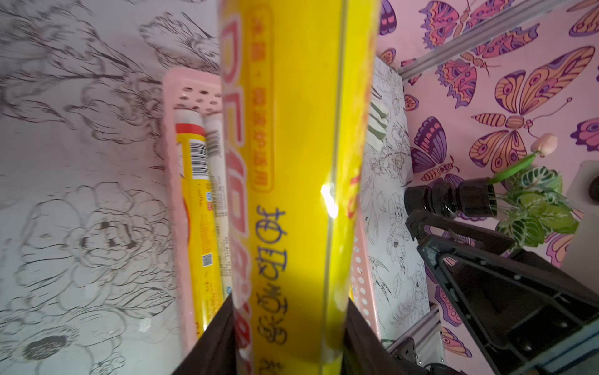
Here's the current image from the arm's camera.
How much farther than point 204,50 is point 433,307 from the camera (m)? It's 0.346 m deeper.
